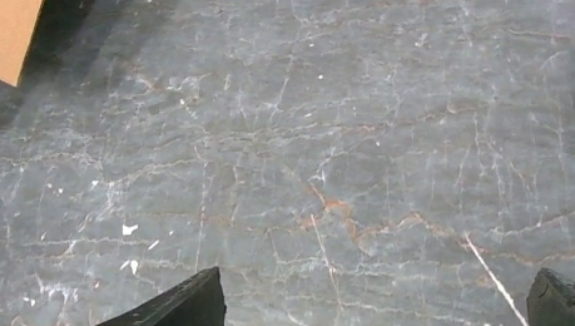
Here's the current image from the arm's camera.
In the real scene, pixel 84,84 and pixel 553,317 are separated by 38.1 centimeters, point to point.
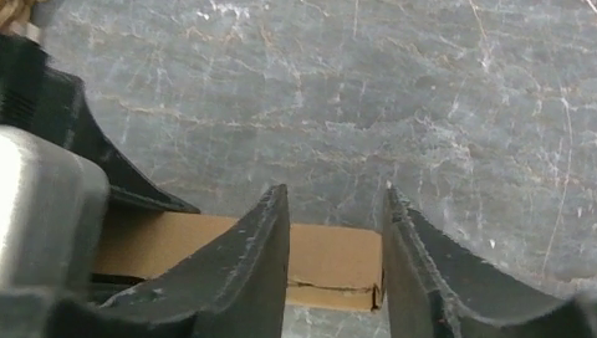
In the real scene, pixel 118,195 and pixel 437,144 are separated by 21.5 centimeters, point to point.
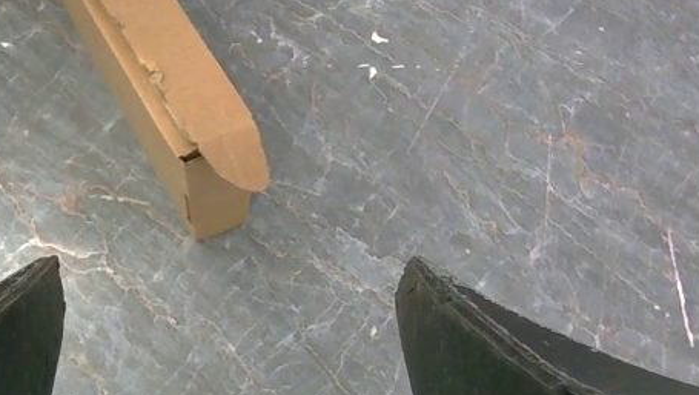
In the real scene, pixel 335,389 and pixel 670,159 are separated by 26.0 centimeters, point to point.
